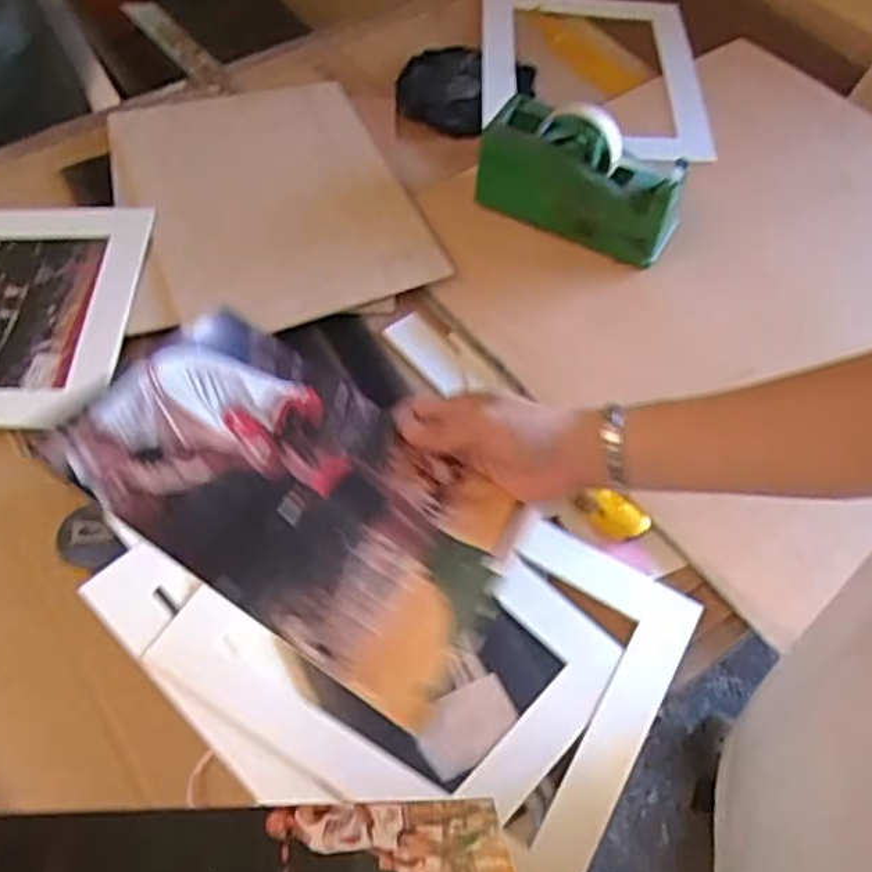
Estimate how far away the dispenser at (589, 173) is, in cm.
79.5
